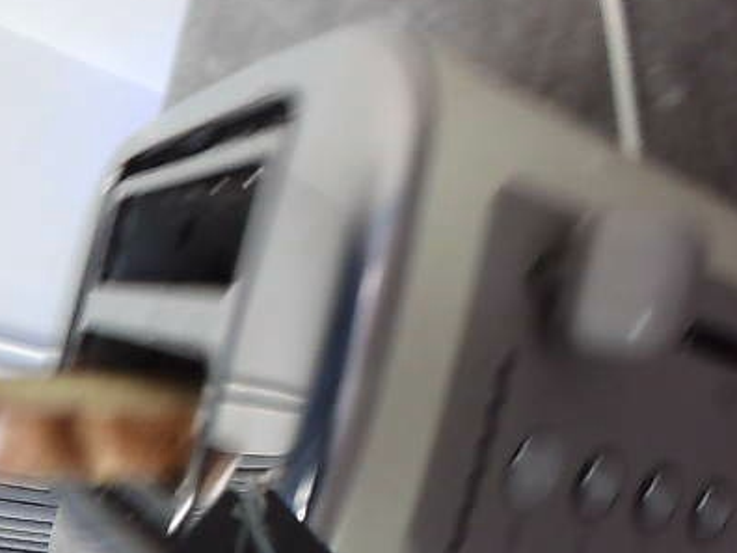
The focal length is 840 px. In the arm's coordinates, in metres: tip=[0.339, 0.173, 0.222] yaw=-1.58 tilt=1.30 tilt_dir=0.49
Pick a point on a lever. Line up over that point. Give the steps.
Lever: at (622, 280)
Where the gripper would land: (415, 546)
Error right in the image ≈ 0.030 m
Error up in the image ≈ 0.056 m
Image right, in the arm's axes = (cos(yaw), sin(yaw)) = (cos(-1.58), sin(-1.58)) = (-0.009, -1.000)
Image up, in the arm's axes = (-sin(yaw), cos(yaw)) = (1.000, -0.009)
Move = error right × image right + error up × image up = 0.030 × (-0.009, -1.000) + 0.056 × (1.000, -0.009) = (0.056, -0.031) m
Goal = tip + move = (0.339, 0.173) + (0.056, -0.031) = (0.395, 0.142) m
Length of the move = √(0.056² + (-0.031)²) = 0.064 m
Lined up already (within 0.02 m)? 0.064 ≥ 0.02, so no
